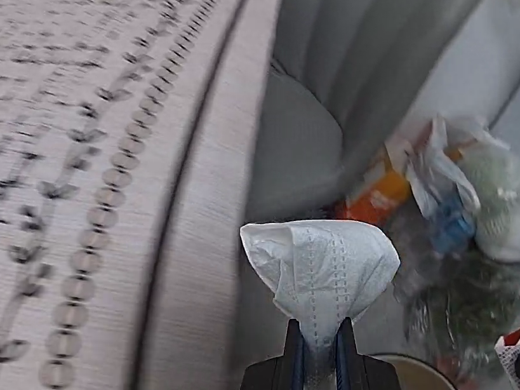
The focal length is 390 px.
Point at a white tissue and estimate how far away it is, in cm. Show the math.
Location: (324, 270)
Endpoints: (284, 312), (398, 267)
Span in pixels = sqrt((398 - 284)^2 + (312 - 267)^2) = 123 px
True span ≈ 4.2 cm
Distance from the camera = focal length * true span / span in pixels = 390 * 4.2 / 123 = 13.3 cm
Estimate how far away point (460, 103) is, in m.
1.049
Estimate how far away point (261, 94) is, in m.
0.248
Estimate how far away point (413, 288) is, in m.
1.037
